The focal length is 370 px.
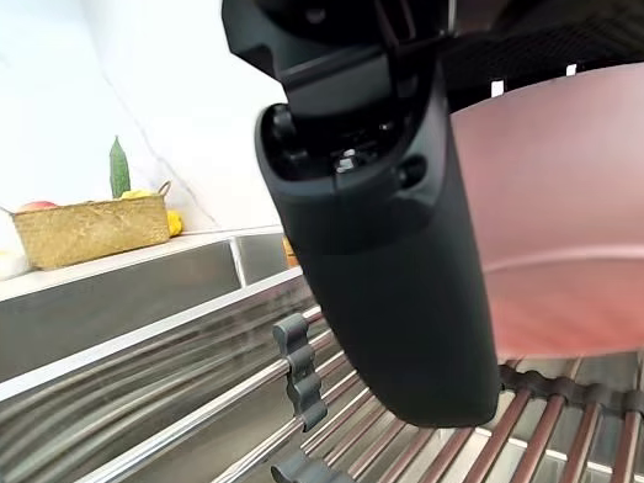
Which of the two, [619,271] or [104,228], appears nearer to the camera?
[619,271]

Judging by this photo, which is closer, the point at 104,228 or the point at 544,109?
the point at 544,109

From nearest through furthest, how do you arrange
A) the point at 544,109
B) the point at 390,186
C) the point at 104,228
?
the point at 390,186
the point at 544,109
the point at 104,228

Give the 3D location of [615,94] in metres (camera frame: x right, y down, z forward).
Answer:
(0.056, -0.028, 0.066)

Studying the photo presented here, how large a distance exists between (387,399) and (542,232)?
0.050 m

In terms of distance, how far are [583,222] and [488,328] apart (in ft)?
0.111

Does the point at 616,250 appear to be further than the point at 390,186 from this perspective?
Yes

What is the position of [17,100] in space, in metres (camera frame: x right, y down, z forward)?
(-0.678, -0.316, 0.891)

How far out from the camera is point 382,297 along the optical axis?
6.0 centimetres

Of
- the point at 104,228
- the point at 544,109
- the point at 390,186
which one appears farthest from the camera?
the point at 104,228

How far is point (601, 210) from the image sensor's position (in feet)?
0.242

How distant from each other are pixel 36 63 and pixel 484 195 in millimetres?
1128

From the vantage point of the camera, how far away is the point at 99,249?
0.680 m

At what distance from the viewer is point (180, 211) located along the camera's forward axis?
0.791 m

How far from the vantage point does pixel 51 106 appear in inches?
35.23

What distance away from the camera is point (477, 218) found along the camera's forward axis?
8.4 centimetres

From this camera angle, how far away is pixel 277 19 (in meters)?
0.048

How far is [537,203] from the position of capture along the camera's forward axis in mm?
78

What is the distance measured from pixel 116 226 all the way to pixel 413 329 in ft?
2.396

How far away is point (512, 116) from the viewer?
0.075 meters

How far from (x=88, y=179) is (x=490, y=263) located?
3.199ft

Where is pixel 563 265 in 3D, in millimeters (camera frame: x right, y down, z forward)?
(58, 6, 85)
